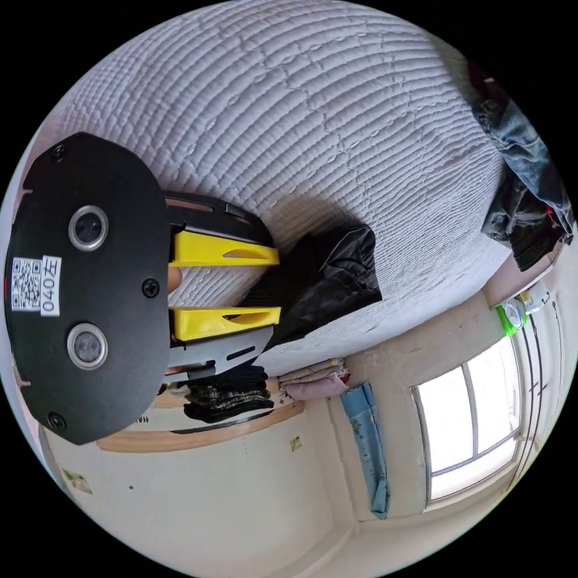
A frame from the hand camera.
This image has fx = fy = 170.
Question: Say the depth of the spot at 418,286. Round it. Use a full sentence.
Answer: From the viewpoint of this photo, the spot at 418,286 is 17 in away.

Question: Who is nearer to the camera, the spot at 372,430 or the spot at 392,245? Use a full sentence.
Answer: In this photo, of the spot at 372,430 and the spot at 392,245, the one closer to the camera is the spot at 392,245.

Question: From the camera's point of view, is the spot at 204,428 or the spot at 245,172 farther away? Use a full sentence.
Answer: As for the spot at 245,172 and the spot at 204,428, the farther away is the spot at 204,428.

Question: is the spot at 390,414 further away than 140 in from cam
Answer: no

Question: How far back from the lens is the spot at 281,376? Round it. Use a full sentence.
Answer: Looking through the camera, the spot at 281,376 is about 73 in away.

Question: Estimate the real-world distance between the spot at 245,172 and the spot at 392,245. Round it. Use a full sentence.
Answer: The actual distance between the spot at 245,172 and the spot at 392,245 is close to 9 in.

